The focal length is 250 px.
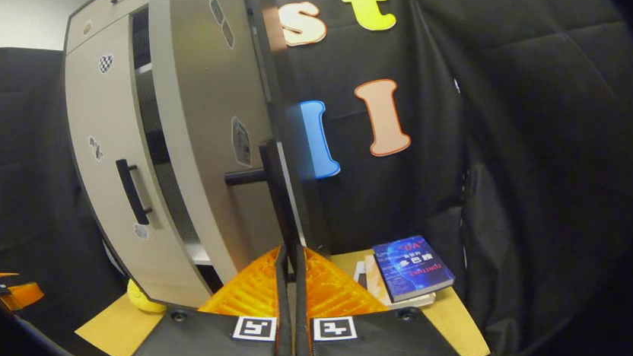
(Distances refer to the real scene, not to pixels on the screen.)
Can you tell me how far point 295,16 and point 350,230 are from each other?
99.5 centimetres

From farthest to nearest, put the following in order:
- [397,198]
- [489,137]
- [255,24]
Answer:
1. [397,198]
2. [489,137]
3. [255,24]

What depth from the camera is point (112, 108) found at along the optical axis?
1.032ft

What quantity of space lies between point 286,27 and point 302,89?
0.942ft

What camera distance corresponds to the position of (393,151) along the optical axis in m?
0.890

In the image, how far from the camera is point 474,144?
30.18 inches

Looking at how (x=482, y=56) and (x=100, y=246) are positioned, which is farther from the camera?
(x=100, y=246)

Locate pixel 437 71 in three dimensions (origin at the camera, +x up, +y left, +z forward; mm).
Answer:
(439, -479, 768)

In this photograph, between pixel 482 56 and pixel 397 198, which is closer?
pixel 482 56

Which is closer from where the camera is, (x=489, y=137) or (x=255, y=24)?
(x=255, y=24)

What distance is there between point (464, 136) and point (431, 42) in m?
0.433

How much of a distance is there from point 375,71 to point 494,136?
50.9cm

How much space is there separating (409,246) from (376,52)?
78.8 centimetres

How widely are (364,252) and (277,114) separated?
30.37 inches

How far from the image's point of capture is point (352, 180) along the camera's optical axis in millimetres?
916

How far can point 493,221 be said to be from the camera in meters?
0.723

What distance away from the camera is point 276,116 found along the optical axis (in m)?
0.317

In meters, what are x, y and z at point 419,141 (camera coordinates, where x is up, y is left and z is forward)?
(0.152, -0.408, 0.883)

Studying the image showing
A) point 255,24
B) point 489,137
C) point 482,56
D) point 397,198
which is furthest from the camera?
point 397,198

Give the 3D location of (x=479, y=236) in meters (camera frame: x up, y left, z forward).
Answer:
(-0.283, -0.643, 0.777)

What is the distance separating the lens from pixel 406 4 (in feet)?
2.370

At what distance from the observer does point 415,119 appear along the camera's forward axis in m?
0.858

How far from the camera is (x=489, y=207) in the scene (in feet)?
2.436
